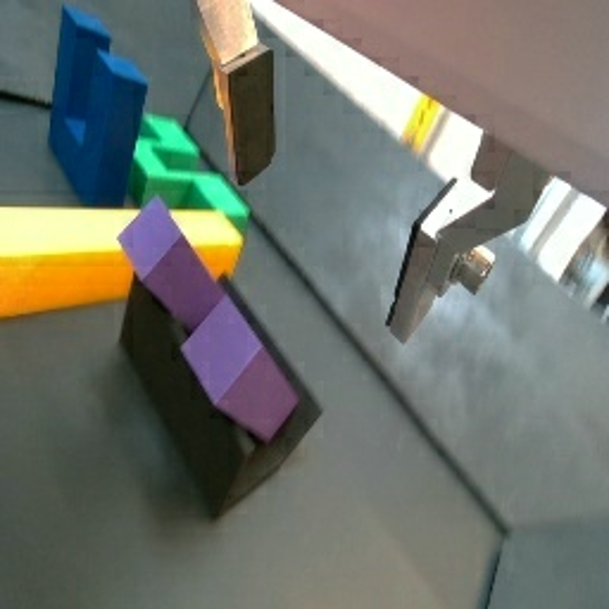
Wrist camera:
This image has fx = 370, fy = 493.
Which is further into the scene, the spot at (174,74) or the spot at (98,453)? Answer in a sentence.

That would be the spot at (174,74).

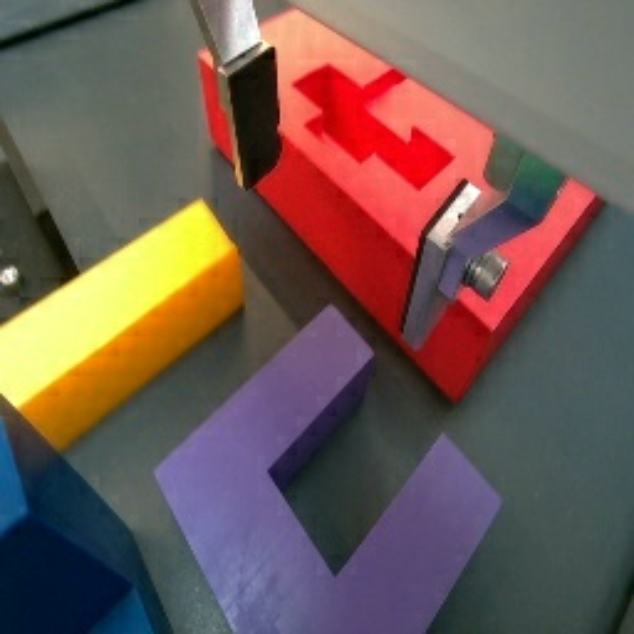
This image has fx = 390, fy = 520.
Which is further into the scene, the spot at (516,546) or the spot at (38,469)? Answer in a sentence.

That would be the spot at (516,546).

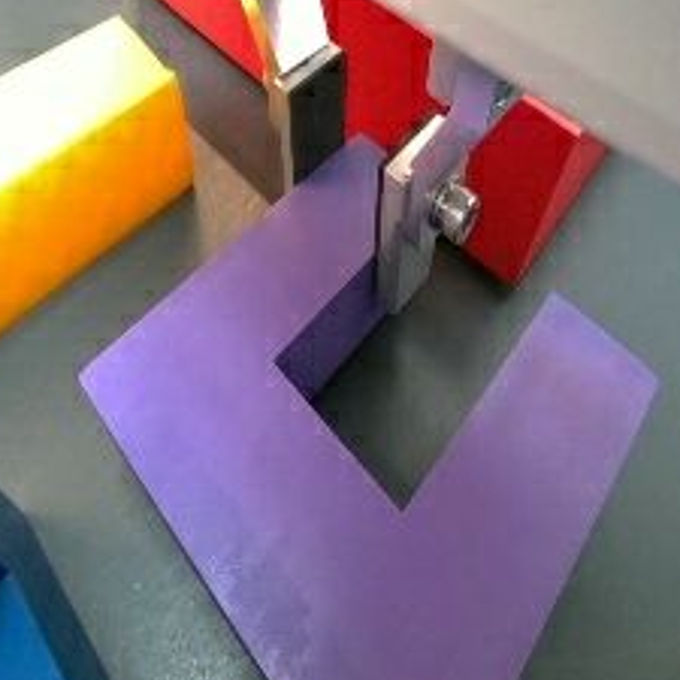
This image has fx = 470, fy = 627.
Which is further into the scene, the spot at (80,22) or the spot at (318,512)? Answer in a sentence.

That would be the spot at (80,22).

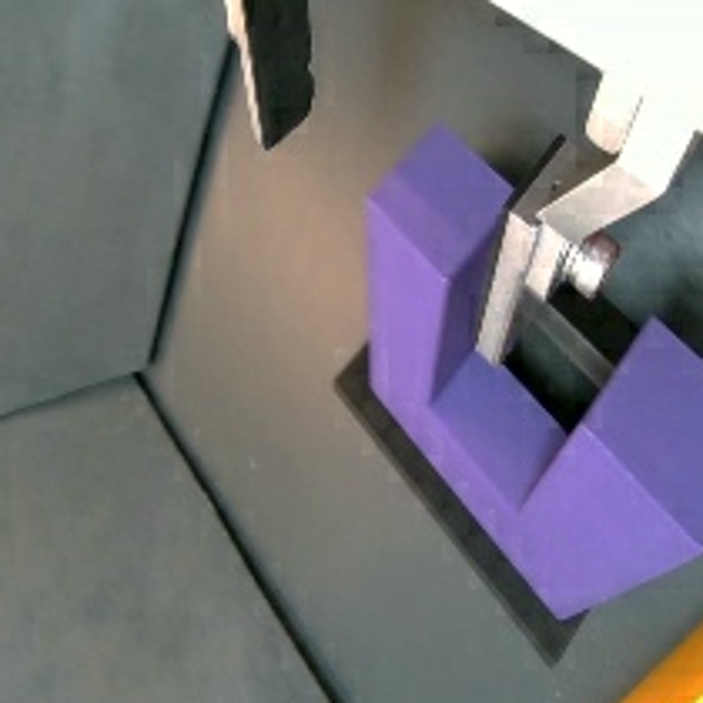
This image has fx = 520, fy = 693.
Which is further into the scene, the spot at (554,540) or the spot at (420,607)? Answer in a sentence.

That would be the spot at (420,607).

